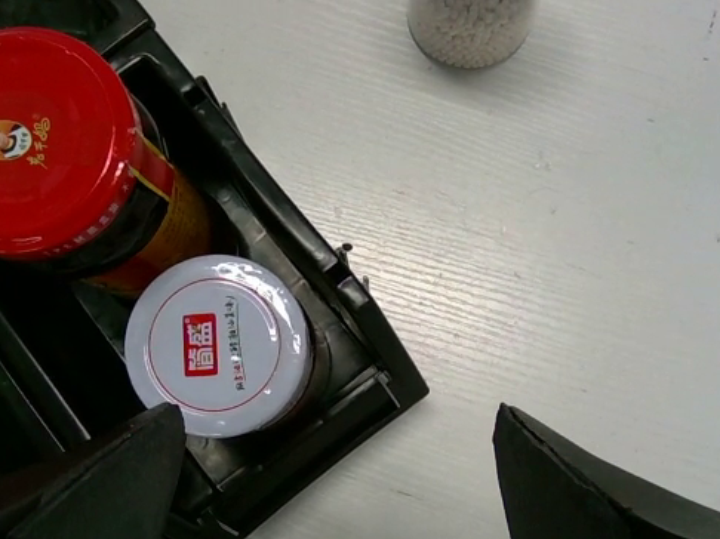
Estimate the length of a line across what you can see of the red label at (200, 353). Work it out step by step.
Actual size ≈ 2.0 cm
Opposite edges: (199, 315), (201, 375)
Size in pixels = sqrt((201 - 199)^2 + (375 - 315)^2) = 60 px
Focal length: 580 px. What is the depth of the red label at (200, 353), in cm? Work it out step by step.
Distance = focal length * actual size / size in pixels = 580 * 2.0 / 60 = 19.3 cm
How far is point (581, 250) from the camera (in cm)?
28.7
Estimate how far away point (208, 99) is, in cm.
22.1
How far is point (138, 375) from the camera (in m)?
0.19
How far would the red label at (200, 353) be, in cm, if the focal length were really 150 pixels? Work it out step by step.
Distance = focal length * actual size / size in pixels = 150 * 2.0 / 60 = 5.0 cm
